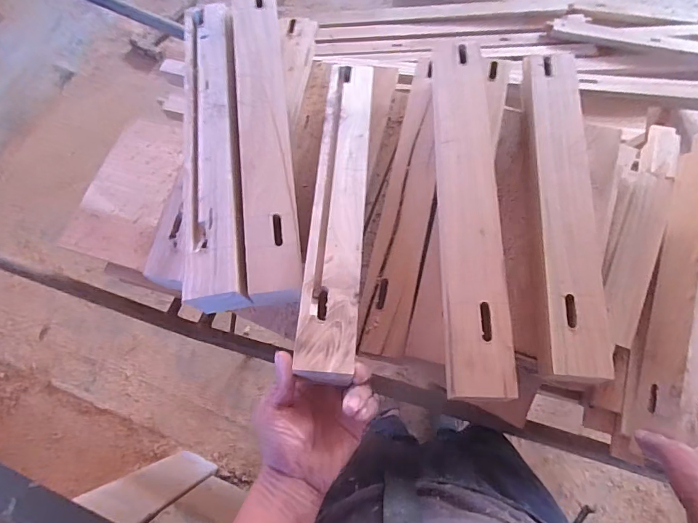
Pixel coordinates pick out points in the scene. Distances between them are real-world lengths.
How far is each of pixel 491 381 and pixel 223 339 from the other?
2.169 feet

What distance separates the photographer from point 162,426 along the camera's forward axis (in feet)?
4.150

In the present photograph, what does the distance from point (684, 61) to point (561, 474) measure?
1.471m

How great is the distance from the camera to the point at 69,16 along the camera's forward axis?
1563 mm

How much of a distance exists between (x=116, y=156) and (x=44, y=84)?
3.182 feet

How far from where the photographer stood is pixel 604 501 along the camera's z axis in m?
1.229

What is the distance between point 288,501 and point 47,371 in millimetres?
1315

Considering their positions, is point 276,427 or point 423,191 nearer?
point 276,427

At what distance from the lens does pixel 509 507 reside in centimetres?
44.5

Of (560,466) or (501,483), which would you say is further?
(560,466)

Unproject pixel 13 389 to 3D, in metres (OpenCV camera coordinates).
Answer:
(-1.057, 0.402, 1.343)

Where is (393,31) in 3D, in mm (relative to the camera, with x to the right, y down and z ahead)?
(177, -911, 1690)

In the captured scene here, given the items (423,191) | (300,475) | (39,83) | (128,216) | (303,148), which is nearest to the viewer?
(300,475)

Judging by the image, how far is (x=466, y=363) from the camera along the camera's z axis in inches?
15.80

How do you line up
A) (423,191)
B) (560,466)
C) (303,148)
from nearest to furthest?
(423,191) → (303,148) → (560,466)

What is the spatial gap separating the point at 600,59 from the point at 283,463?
1.833m

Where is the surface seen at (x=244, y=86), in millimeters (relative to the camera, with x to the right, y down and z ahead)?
(-132, -220, 536)

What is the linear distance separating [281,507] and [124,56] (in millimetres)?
1806

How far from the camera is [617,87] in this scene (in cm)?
108.5

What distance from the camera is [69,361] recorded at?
4.410 ft

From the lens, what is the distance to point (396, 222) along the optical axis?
53.1 centimetres

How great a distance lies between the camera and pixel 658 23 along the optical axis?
1.648m

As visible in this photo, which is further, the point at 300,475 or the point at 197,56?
the point at 197,56
